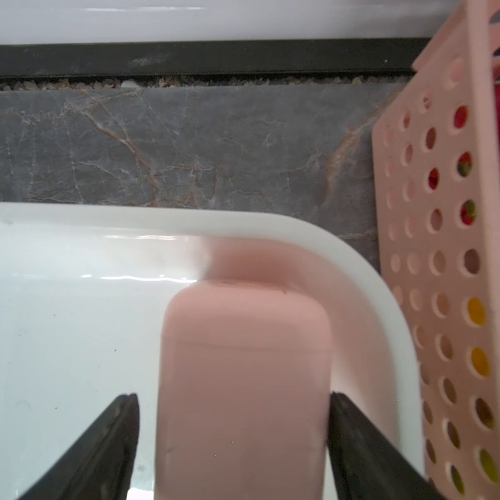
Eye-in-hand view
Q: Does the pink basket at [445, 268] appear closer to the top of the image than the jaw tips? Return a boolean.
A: true
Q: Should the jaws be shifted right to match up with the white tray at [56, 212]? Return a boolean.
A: false
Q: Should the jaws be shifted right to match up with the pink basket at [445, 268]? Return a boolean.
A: true
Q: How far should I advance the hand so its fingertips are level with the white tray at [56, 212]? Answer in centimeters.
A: roughly 2.6 cm
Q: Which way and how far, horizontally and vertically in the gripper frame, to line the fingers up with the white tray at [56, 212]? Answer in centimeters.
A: 6.0 cm to the left; 5.6 cm up
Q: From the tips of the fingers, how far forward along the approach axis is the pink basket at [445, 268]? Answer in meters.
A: roughly 0.028 m
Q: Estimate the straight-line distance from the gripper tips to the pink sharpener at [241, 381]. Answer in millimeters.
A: roughly 22 mm
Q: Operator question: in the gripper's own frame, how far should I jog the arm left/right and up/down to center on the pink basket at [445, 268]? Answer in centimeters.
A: 7.9 cm to the right; 3.5 cm up
